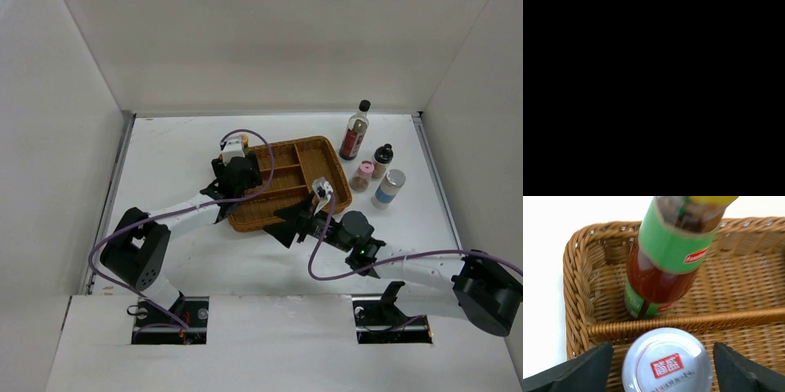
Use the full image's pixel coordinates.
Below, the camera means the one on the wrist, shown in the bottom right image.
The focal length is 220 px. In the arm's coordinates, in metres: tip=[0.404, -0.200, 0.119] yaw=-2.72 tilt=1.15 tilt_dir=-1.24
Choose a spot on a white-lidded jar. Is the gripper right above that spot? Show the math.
White-lidded jar: at (668, 373)
Where the gripper would land: (661, 347)
Offset right in the image ~ 0.005 m
Offset up in the image ~ -0.018 m
Image right, in the arm's axes = (cos(yaw), sin(yaw)) = (cos(-2.72), sin(-2.72)) = (-0.912, -0.409)
Image up, in the arm's axes = (-sin(yaw), cos(yaw)) = (0.409, -0.912)
Move = offset right * image right + offset up * image up = 0.005 * (-0.912, -0.409) + (-0.018) * (0.409, -0.912) = (-0.012, 0.014) m
Target = tip + move = (0.404, -0.200) + (-0.012, 0.014) = (0.392, -0.186) m
Distance to move = sqrt((-0.012)**2 + 0.014**2) = 0.018 m
Lined up (within 0.02 m)? 0.018 < 0.02, so yes
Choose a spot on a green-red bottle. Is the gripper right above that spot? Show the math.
Green-red bottle: at (673, 252)
Where the gripper would land: (661, 347)
Offset right in the image ~ -0.001 m
Offset up in the image ~ 0.041 m
Image right, in the arm's axes = (cos(yaw), sin(yaw)) = (cos(-2.72), sin(-2.72)) = (-0.912, -0.409)
Image up, in the arm's axes = (-sin(yaw), cos(yaw)) = (0.409, -0.912)
Move = offset right * image right + offset up * image up = -0.001 * (-0.912, -0.409) + 0.041 * (0.409, -0.912) = (0.018, -0.037) m
Target = tip + move = (0.404, -0.200) + (0.018, -0.037) = (0.422, -0.237) m
Distance to move = sqrt(0.018**2 + (-0.037)**2) = 0.041 m
Lined up (within 0.02 m)? 0.041 >= 0.02, so no
